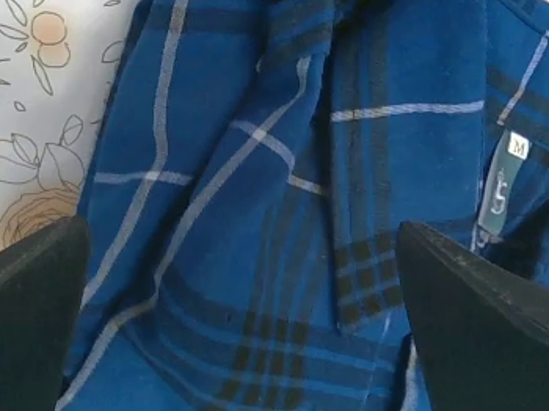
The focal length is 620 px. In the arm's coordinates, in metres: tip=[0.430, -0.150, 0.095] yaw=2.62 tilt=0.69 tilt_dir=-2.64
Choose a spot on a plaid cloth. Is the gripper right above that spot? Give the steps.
Plaid cloth: at (327, 76)
Going straight down, the gripper lands at: (171, 166)
Error right in the picture ≈ 0.050 m
Error up in the picture ≈ 0.028 m
Picture right, in the arm's axes = (cos(yaw), sin(yaw)) = (cos(2.62), sin(2.62)) = (-0.867, 0.498)
Picture up, in the arm's axes = (-sin(yaw), cos(yaw)) = (-0.498, -0.867)
Move = error right · picture right + error up · picture up = 0.050 · (-0.867, 0.498) + 0.028 · (-0.498, -0.867) = (-0.057, 0.001) m
Target = tip + move = (0.430, -0.150) + (-0.057, 0.001) = (0.373, -0.149) m
Length of the move = √((-0.057)² + 0.001²) = 0.057 m
Lined up (within 0.02 m)? 0.057 ≥ 0.02, so no
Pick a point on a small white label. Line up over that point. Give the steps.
Small white label: at (518, 146)
Going straight down, the gripper lands at: (171, 166)
Error right in the picture ≈ 0.130 m
Error up in the picture ≈ -0.002 m
Picture right, in the arm's axes = (cos(yaw), sin(yaw)) = (cos(2.62), sin(2.62)) = (-0.867, 0.498)
Picture up, in the arm's axes = (-sin(yaw), cos(yaw)) = (-0.498, -0.867)
Move = error right · picture right + error up · picture up = 0.130 · (-0.867, 0.498) + (-0.002) · (-0.498, -0.867) = (-0.112, 0.066) m
Target = tip + move = (0.430, -0.150) + (-0.112, 0.066) = (0.318, -0.084) m
Length of the move = √((-0.112)² + 0.066²) = 0.130 m
Lined up before moving (within 0.02 m)? 0.130 ≥ 0.02, so no
